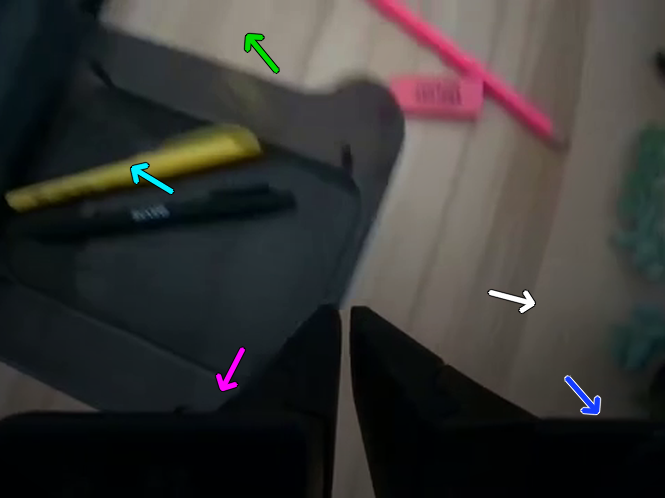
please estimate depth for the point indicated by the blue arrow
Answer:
210 mm.
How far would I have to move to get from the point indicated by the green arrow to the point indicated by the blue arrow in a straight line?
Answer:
262 mm.
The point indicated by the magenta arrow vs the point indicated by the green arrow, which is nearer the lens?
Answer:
The point indicated by the magenta arrow.
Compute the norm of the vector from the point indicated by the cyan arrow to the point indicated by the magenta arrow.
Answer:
121 mm.
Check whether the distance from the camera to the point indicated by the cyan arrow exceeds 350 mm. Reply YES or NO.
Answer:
NO.
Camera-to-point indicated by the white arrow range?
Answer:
220 mm.
